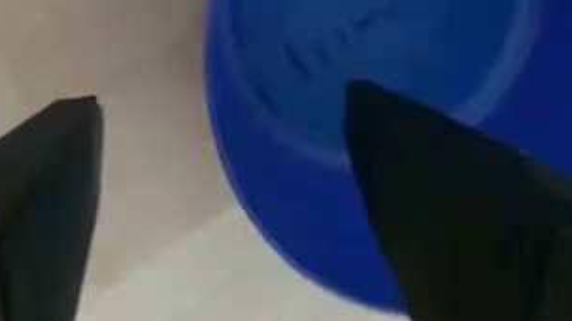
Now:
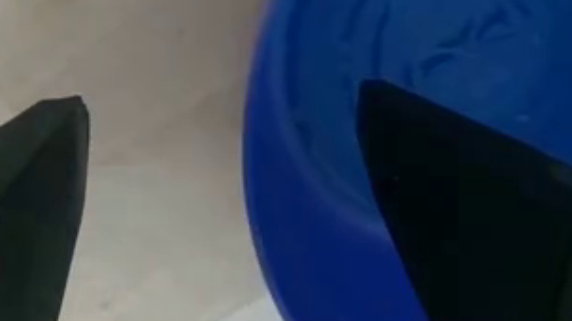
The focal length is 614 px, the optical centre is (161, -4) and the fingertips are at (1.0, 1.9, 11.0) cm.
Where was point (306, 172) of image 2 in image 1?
[259, 103]
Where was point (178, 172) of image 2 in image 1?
[148, 110]
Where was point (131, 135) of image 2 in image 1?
[108, 77]
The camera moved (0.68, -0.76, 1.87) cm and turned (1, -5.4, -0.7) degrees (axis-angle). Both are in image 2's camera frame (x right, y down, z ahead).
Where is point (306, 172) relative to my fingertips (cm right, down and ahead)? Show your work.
Match in image 1: (259, 103)
Lens distortion: small
With the camera's turn undone = (259, 103) rotated by (-1, 5.4, 0.7) degrees = (318, 118)
Disparity in y = 118 - 172 = -54 px
Pixels from centre = 118 - (-4) = 122 px
Depth = (focal length * move down - pixels from centre * move ahead) / disparity = (614 * (-0.76) - 122 * 1.87) / (-54) = (-466.64 - 228.14) / (-54) = -694.78 / (-54) = 12.9 cm
Right of the camera = (x - centre x) * depth / focal length = (306 - 161) * 12.9 / 614 = 3.0 cm
Down from the camera = (y - centre y) * depth / focal length = (172 - (-4)) * 12.9 / 614 = 3.7 cm
Offset = (right, down, depth) - fingertips = (3.0, 3.7, 12.9) - (1.0, 1.9, 11.0) = (2.0, 1.8, 1.9) cm
Between the fingers? no
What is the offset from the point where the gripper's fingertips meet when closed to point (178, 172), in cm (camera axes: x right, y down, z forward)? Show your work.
Match in image 1: (148, 110)
Lens distortion: small
With the camera's turn undone = (148, 110) rotated by (-1, 5.4, 0.7) degrees = (205, 122)
Disparity in y = 122 - 172 = -50 px
Pixels from centre = 122 - (-4) = 126 px
Depth = (focal length * move down - pixels from centre * move ahead) / disparity = (614 * (-0.76) - 126 * 1.87) / (-50) = (-466.64 - 235.62) / (-50) = -702.26 / (-50) = 14.0 cm
Right of the camera = (x - centre x) * depth / focal length = (178 - 161) * 14.0 / 614 = 0.4 cm
Down from the camera = (y - centre y) * depth / focal length = (172 - (-4)) * 14.0 / 614 = 4.0 cm
Offset = (right, down, depth) - fingertips = (0.4, 4.0, 14.0) - (1.0, 1.9, 11.0) = (-0.6, 2.1, 3.0) cm
Between the fingers? no
